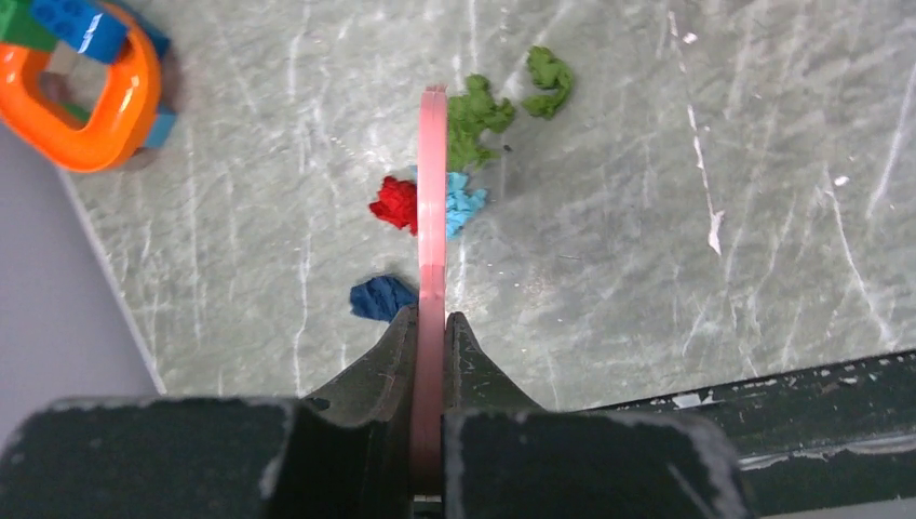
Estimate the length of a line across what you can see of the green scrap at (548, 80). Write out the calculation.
Physical span ≈ 4.4 cm
Endpoints: (545, 118), (551, 52)
Span in pixels = √((551 − 545)² + (118 − 52)²) = 66 px
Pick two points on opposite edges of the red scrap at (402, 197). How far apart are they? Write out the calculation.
Physical span ≈ 3.4 cm
Endpoints: (391, 222), (411, 181)
Span in pixels = √((411 − 391)² + (222 − 181)²) = 46 px
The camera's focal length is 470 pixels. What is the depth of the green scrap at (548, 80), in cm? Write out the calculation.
Depth = focal length × physical span / span in pixels = 470 × 4.4 / 66 = 31.3 cm
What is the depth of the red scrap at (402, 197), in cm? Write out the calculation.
Depth = focal length × physical span / span in pixels = 470 × 3.4 / 46 = 34.7 cm
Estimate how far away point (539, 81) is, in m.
0.327
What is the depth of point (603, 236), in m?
0.350
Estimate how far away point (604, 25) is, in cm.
31.7
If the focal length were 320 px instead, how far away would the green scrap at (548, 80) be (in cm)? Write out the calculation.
Depth = focal length × physical span / span in pixels = 320 × 4.4 / 66 = 21.3 cm
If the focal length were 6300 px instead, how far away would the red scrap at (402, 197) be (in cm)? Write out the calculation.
Depth = focal length × physical span / span in pixels = 6300 × 3.4 / 46 = 465.7 cm
